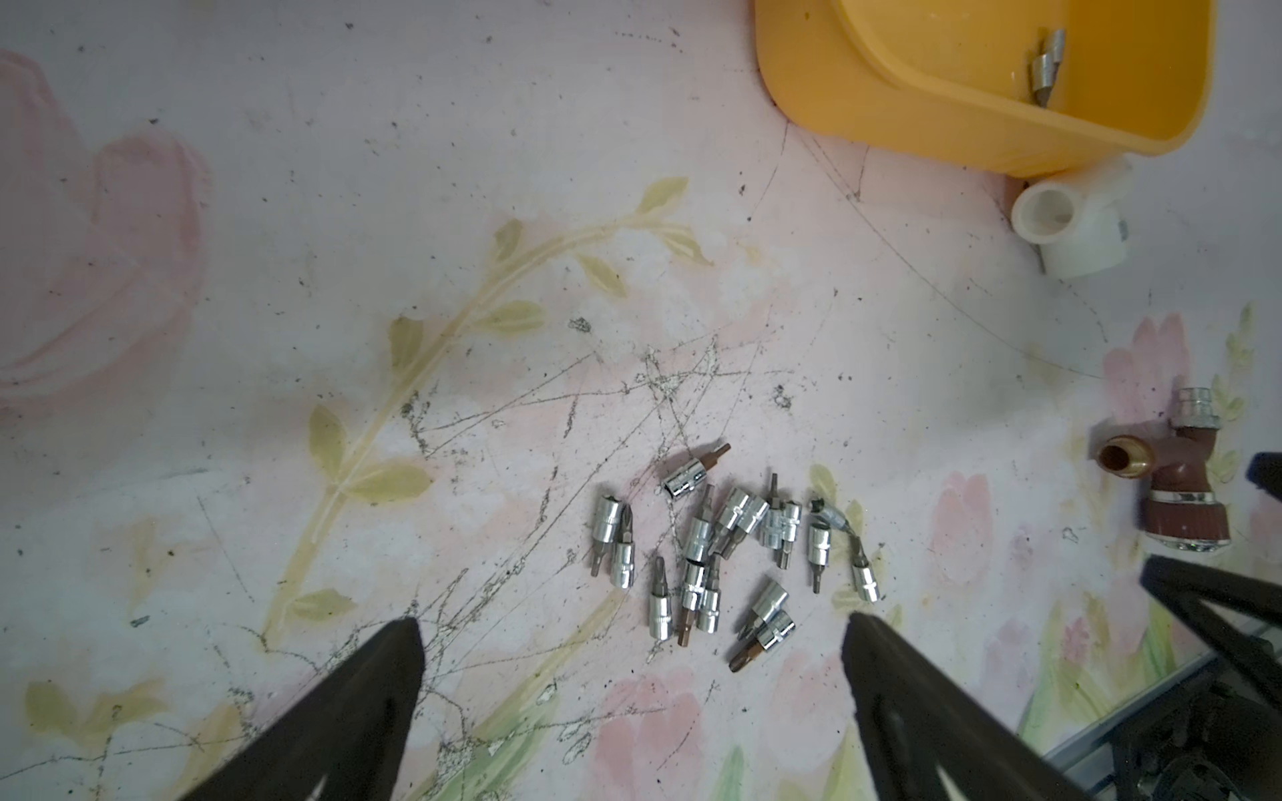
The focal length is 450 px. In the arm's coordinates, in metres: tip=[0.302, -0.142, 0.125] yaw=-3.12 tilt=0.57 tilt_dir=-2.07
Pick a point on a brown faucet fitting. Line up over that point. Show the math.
Brown faucet fitting: at (1150, 457)
Going straight down, the gripper lands at: (559, 518)
Error right in the image ≈ 0.379 m
Error up in the image ≈ 0.011 m
Image right, in the arm's axes = (cos(yaw), sin(yaw)) = (cos(-3.12), sin(-3.12)) = (-1.000, -0.022)
Image up, in the arm's axes = (-sin(yaw), cos(yaw)) = (0.022, -1.000)
Move = error right · image right + error up · image up = 0.379 · (-1.000, -0.022) + 0.011 · (0.022, -1.000) = (-0.379, -0.019) m
New position = tip + move = (0.302, -0.142) + (-0.379, -0.019) = (-0.077, -0.161) m
Distance to move = √((-0.379)² + (-0.019)²) = 0.379 m
Lined up before the move (within 0.02 m)? 0.379 ≥ 0.02, so no
